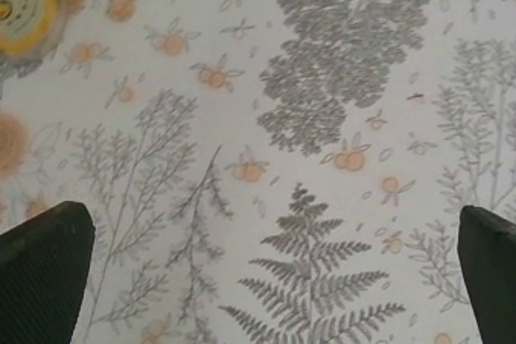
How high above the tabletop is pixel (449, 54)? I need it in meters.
0.000

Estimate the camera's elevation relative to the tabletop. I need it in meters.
0.344

